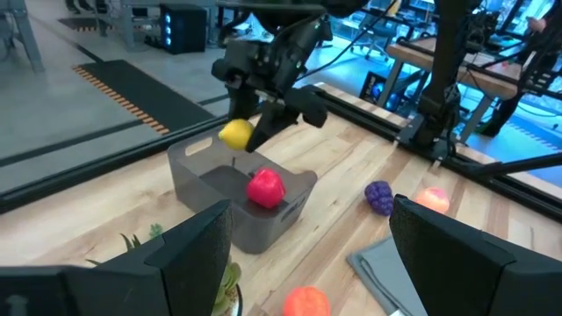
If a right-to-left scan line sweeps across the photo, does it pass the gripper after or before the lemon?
before
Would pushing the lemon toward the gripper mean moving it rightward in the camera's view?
yes
